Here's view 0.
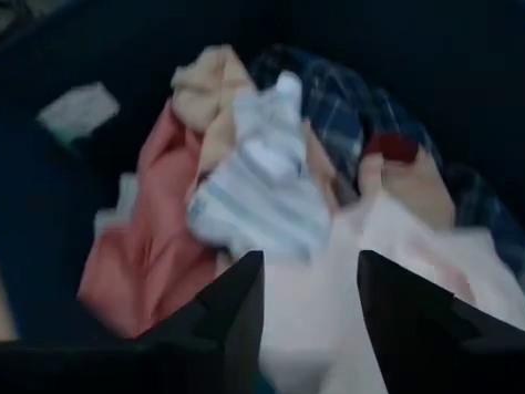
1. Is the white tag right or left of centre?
Left
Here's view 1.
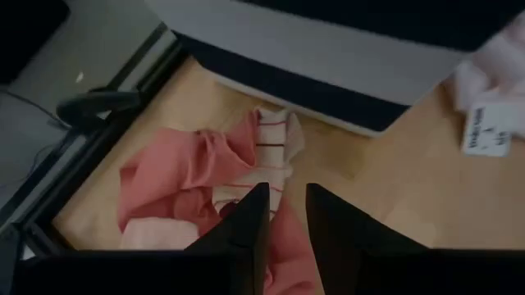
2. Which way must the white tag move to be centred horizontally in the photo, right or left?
Left
